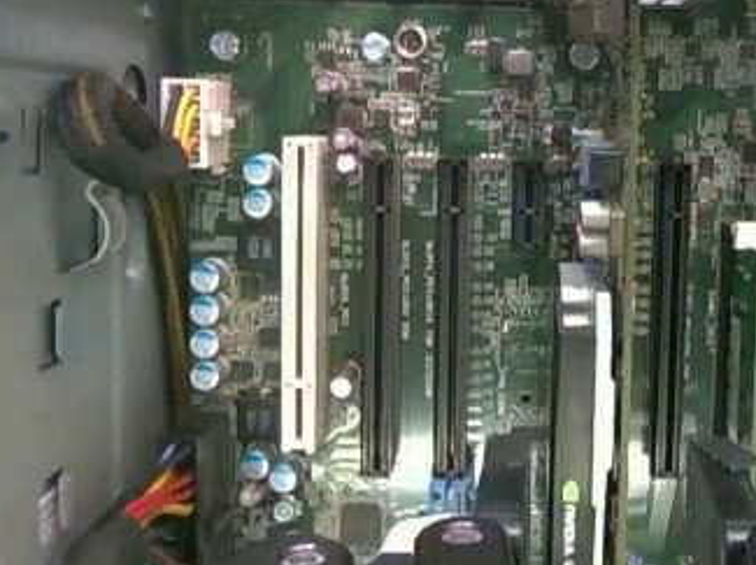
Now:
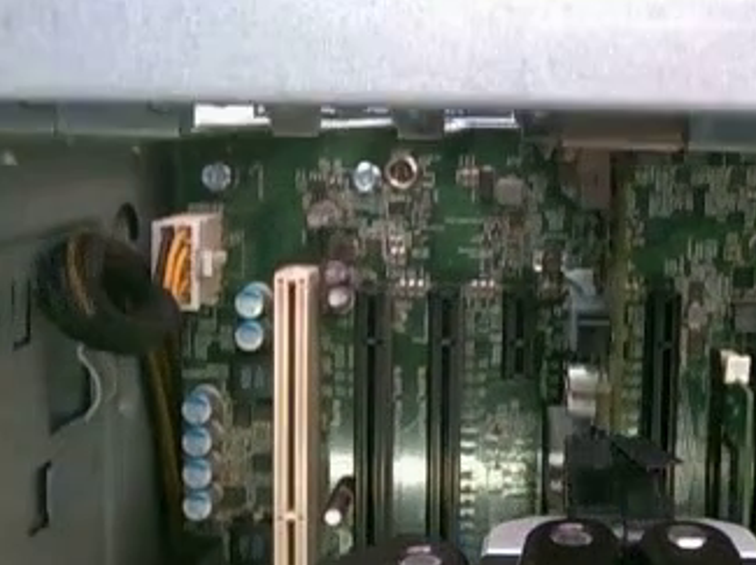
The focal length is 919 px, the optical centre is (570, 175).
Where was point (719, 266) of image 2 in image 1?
[729, 140]
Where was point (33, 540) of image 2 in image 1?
[43, 376]
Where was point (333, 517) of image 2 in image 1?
[341, 388]
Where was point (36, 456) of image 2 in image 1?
[45, 290]
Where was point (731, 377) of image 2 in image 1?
[741, 244]
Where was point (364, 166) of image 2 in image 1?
[372, 36]
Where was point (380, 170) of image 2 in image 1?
[389, 41]
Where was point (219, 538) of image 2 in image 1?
[226, 412]
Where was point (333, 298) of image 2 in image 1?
[342, 164]
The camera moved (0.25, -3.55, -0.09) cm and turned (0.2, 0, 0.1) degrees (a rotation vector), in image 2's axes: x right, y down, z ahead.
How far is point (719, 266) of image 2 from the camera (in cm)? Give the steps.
Match in image 1: (729, 140)
Lens distortion: small
Corrected for the turn = (729, 140) rotated by (-0.2, 0, -0.1) degrees = (729, 143)
Disparity in y = 143 - 266 = -123 px
Pixels from centre = 143 - 175 = -32 px
Depth = (focal length * move down - pixels from centre * move ahead) / disparity = (919 * (-3.55) - (-32) * (-0.09)) / (-123) = (-3262.45 - 2.88) / (-123) = -3265.33 / (-123) = 26.5 cm
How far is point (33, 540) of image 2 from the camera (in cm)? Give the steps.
Match in image 1: (43, 376)
Lens distortion: too large to triangulate
Estimated depth: about 19.7 cm
